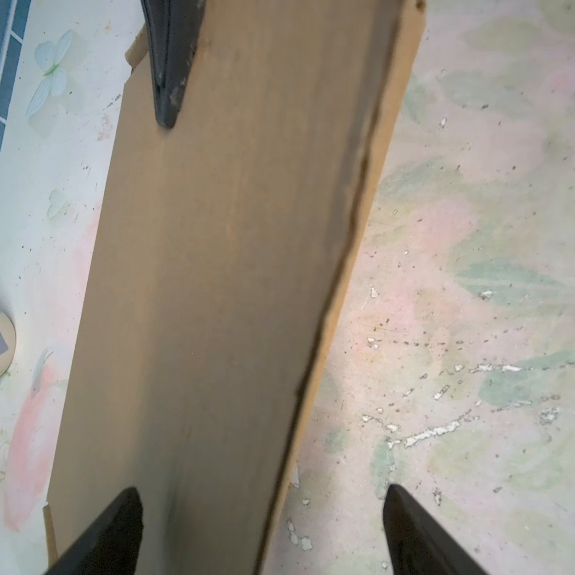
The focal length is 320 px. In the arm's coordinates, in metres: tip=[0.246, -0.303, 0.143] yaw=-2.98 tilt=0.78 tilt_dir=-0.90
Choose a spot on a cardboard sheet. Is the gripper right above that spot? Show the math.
Cardboard sheet: at (238, 200)
Spot straight below the gripper: (344, 432)
Offset right in the picture: about 0.006 m (measured parallel to the ground, though from here the point appears left of the landing spot)
Offset up in the picture: about 0.075 m
Picture right, in the arm's axes = (cos(yaw), sin(yaw)) = (cos(-2.98), sin(-2.98)) = (-0.987, -0.161)
Picture up, in the arm's axes = (-sin(yaw), cos(yaw)) = (0.161, -0.987)
Move = offset right * picture right + offset up * picture up = 0.006 * (-0.987, -0.161) + 0.075 * (0.161, -0.987) = (0.006, -0.075) m
New position = tip + move = (0.246, -0.303) + (0.006, -0.075) = (0.252, -0.378) m
Distance to move = sqrt(0.006^2 + (-0.075)^2) = 0.075 m
Lined up (within 0.02 m)? 0.075 >= 0.02, so no
